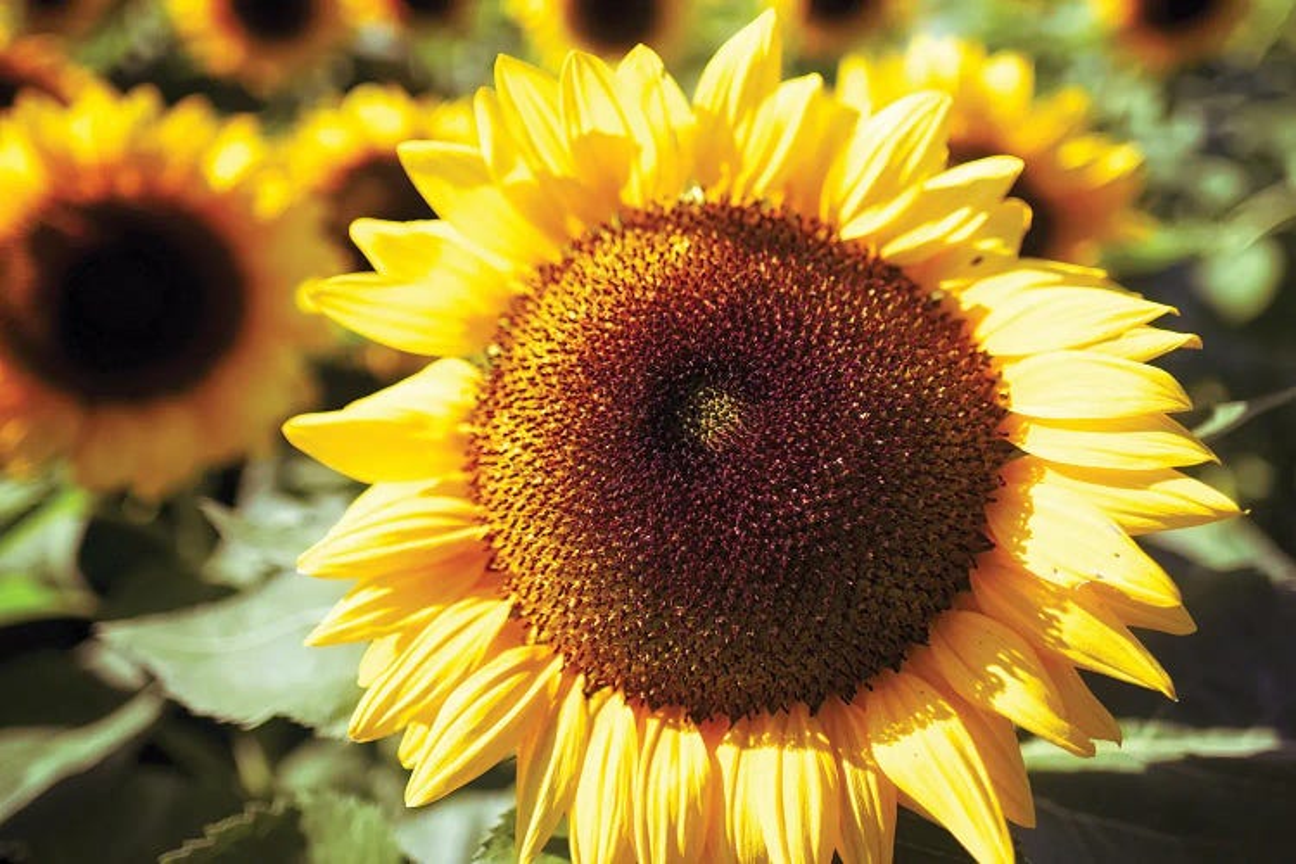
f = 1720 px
Does the dark center core at x=733, y=462 have a width larger than 6 in? Answer yes or no. No.
Work out whether the dark center core at x=733, y=462 or the sunflower leaf at x=247, y=657 is the more distant one. Use a full sentence. Between the dark center core at x=733, y=462 and the sunflower leaf at x=247, y=657, the one lying at greater depth is the sunflower leaf.
Quick one: depth of the yellow petal at x=1136, y=495 in inches? Use a full sentence. The estimated depth of the yellow petal at x=1136, y=495 from the camera is 14.0 in.
